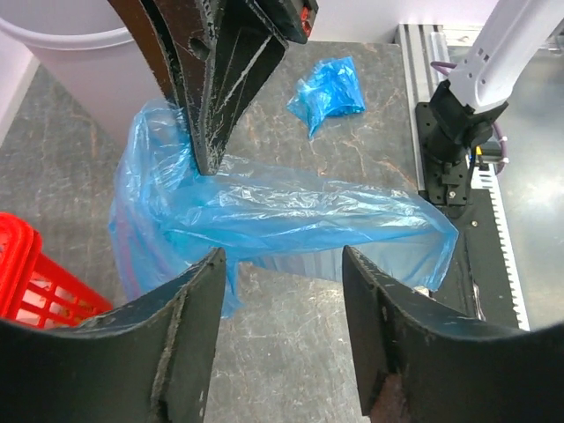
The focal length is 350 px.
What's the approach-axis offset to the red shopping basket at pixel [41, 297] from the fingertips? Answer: 2.4 in
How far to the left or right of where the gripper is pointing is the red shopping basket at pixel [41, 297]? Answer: 8.7 in left
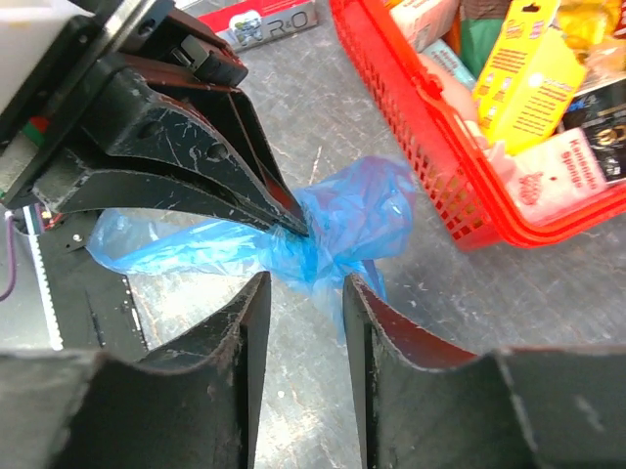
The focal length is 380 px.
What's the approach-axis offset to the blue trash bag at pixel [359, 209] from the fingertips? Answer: 2.5 in
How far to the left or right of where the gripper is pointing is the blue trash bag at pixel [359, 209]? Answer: 1.2 in right
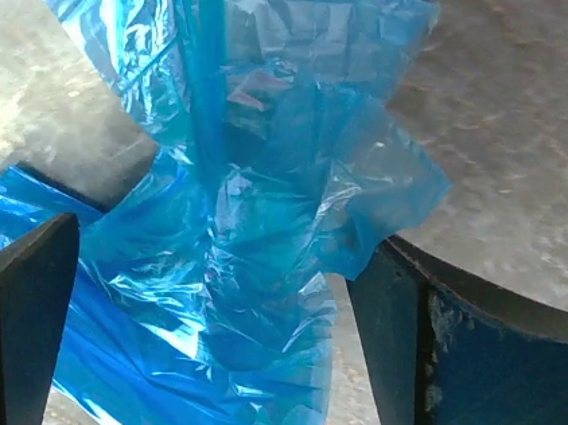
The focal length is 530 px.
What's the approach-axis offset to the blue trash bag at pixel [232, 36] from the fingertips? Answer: 0.9 in
